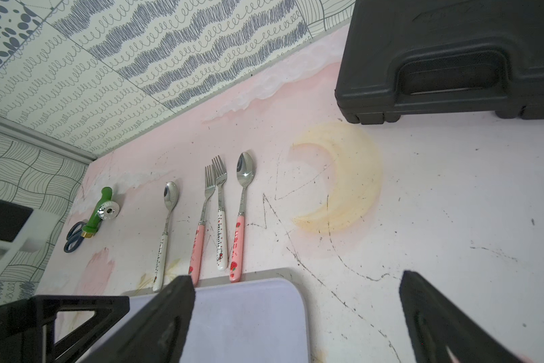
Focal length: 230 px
Question: How far in the gripper's pointing direction does the spoon @ (x=246, y=164) lie beyond the fingertips?
a: 0.451 meters
b: 0.263 meters
c: 0.775 meters
Answer: b

Question: Left or right: which way must the jaws travel to line up with the fork @ (x=217, y=164)?
a: right
b: left
Answer: b

Question: Give the horizontal offset in the image from the fingertips to the spoon @ (x=246, y=164).
a: left by 0.080 meters
b: right by 0.080 meters
Answer: a

Question: How deep is the fork @ (x=217, y=164) relative to the fingertips, in the gripper's pointing direction?
a: 0.981 meters
b: 0.310 meters
c: 0.174 meters
d: 0.551 meters
Answer: b

